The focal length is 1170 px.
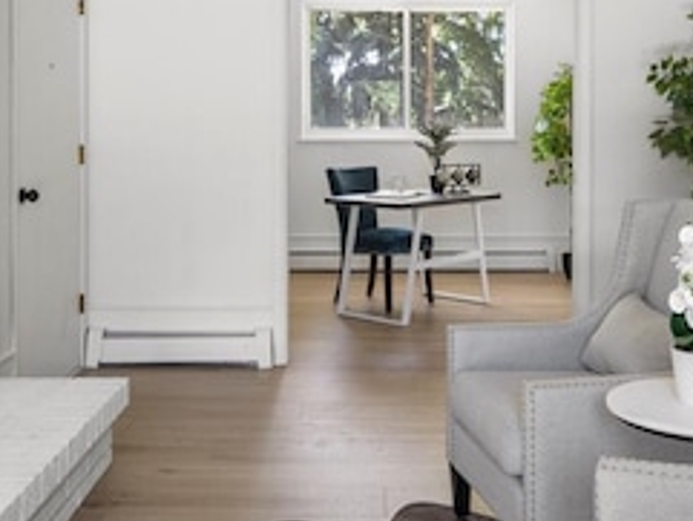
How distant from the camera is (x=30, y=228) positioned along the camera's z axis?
16.4 feet

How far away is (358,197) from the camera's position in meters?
7.62

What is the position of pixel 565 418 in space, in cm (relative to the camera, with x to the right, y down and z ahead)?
(48, 35, 255)

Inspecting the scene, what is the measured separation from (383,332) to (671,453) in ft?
14.3

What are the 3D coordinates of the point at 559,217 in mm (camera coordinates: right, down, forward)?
(1818, -366, 9904)

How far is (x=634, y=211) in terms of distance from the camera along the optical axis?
3.50 m

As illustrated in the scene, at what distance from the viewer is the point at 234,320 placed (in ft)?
19.5

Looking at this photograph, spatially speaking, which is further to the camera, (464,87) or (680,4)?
(464,87)

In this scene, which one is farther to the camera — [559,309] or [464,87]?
[464,87]

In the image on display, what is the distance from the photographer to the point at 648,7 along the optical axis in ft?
19.0

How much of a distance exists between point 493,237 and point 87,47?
15.9 ft

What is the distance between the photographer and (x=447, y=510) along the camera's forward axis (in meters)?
3.42

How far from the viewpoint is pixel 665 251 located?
3242mm

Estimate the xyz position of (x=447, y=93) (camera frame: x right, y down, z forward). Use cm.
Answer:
(87, -141, 1000)

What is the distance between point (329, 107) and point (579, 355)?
6916mm

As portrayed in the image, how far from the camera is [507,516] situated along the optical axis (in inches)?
108

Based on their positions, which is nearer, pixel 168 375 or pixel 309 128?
pixel 168 375

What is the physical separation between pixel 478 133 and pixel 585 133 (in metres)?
4.08

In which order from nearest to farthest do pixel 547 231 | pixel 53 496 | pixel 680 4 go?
pixel 53 496, pixel 680 4, pixel 547 231

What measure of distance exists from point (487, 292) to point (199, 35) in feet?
10.7

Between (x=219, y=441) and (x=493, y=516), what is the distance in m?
1.33

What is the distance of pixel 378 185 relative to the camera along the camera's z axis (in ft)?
30.8

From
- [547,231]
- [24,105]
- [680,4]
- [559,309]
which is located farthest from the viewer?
[547,231]
